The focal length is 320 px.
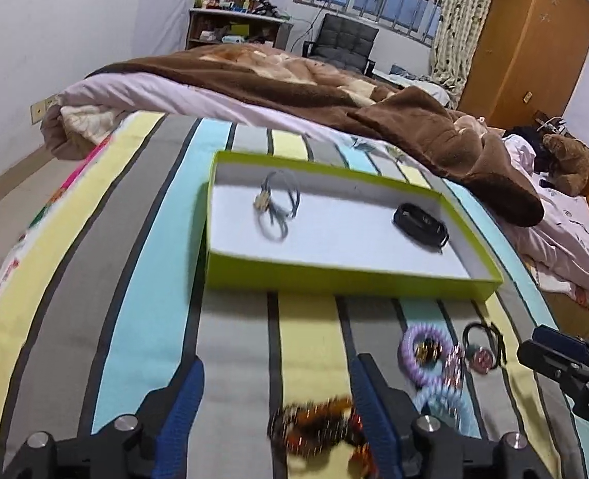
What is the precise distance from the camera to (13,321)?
0.136 metres

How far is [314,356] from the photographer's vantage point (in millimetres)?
188

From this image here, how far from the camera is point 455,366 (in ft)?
0.637

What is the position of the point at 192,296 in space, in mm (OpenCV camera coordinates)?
(-66, 36, 198)

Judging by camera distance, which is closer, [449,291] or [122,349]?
[122,349]

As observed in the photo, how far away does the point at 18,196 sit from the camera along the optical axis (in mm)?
901

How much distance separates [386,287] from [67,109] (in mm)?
683

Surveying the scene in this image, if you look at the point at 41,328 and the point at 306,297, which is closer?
the point at 41,328

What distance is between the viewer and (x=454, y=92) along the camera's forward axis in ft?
7.031

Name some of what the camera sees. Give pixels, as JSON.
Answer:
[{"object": "amber bead bracelet", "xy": [314, 426]}, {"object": "grey-blue cord bracelet", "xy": [277, 205]}]

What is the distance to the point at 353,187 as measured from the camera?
0.349 m

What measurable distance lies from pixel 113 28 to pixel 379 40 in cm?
197.9

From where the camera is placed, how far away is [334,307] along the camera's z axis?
22.4cm

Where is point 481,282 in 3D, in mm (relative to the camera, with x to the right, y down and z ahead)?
(174, 35, 256)

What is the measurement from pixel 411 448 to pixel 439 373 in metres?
0.162

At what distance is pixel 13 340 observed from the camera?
12.8 cm

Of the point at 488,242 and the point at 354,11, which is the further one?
the point at 354,11

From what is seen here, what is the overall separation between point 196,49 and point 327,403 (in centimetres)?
114.5
